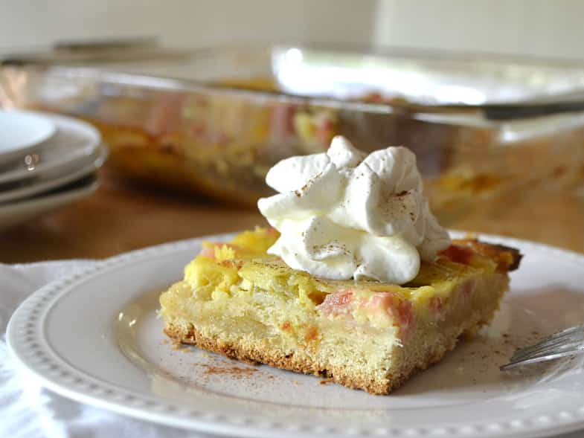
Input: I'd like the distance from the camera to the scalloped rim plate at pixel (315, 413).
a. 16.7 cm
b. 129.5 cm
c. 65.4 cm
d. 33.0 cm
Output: d. 33.0 cm
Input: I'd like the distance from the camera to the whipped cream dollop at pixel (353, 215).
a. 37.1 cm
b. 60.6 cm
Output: a. 37.1 cm
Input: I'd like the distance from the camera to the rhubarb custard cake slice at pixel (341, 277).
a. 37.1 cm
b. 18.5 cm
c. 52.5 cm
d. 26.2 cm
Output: a. 37.1 cm
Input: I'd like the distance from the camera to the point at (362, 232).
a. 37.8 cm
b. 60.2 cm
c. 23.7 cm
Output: a. 37.8 cm
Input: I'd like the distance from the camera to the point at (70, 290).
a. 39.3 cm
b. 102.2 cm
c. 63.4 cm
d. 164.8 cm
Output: a. 39.3 cm
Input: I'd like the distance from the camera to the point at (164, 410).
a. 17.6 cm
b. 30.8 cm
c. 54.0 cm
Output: b. 30.8 cm
